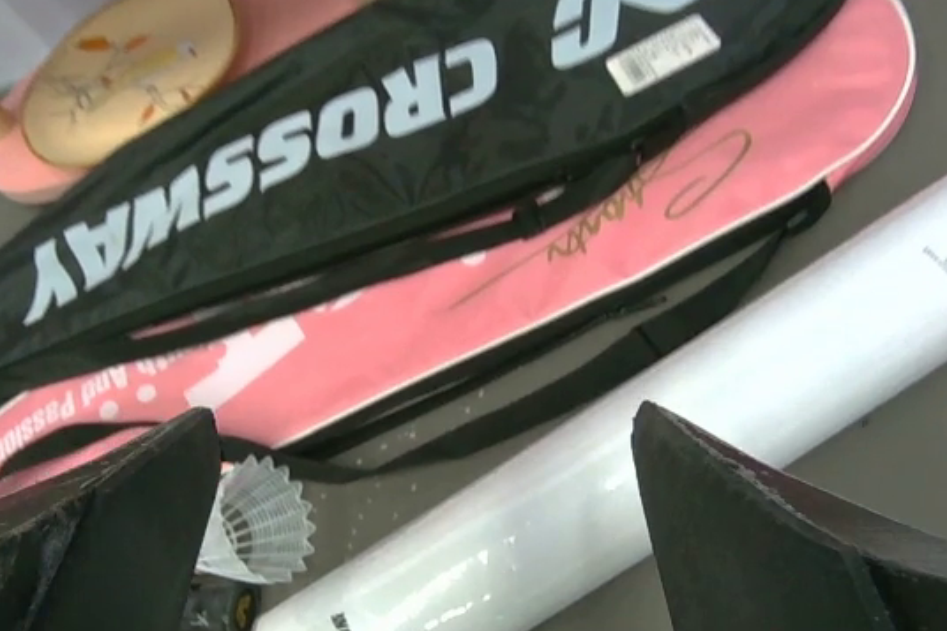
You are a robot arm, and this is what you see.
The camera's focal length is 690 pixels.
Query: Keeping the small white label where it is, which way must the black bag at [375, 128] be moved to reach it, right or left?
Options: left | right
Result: right
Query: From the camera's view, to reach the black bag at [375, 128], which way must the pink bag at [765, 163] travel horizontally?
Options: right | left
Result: left
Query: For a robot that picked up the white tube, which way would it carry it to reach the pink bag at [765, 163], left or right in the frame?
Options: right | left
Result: right
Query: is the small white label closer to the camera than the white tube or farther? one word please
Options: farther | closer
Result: farther
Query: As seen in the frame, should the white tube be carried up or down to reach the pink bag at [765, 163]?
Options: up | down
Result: up
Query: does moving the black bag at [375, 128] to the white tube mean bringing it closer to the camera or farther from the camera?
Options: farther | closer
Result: closer
